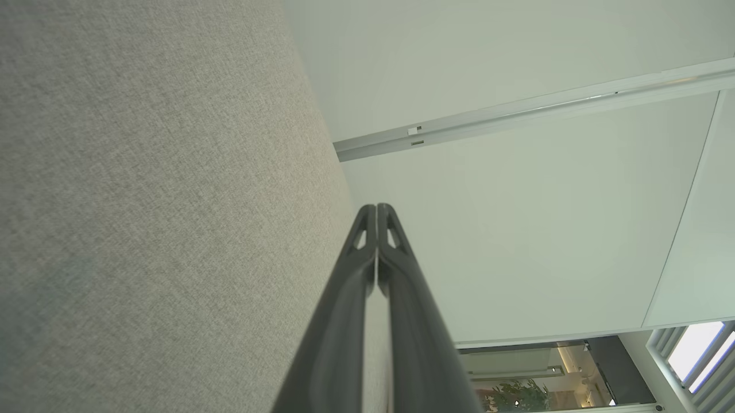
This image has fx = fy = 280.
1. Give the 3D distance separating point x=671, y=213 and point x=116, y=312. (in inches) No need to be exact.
47 inches
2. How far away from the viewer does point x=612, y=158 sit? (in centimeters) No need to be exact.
72 centimeters
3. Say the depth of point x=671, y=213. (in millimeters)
779 millimeters
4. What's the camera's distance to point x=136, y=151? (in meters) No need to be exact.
0.14 meters
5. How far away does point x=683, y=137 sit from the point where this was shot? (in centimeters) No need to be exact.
67 centimeters
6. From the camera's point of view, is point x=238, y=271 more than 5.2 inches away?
yes
